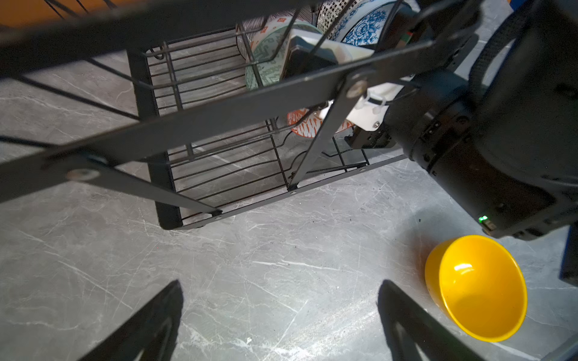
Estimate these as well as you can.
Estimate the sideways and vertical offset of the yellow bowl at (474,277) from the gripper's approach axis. 0.271 metres right / 0.157 metres down.
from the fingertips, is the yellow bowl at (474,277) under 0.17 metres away No.
